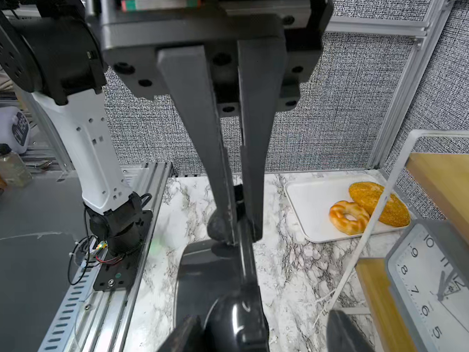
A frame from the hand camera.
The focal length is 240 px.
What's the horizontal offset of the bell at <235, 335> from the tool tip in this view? Left: 0.5 in
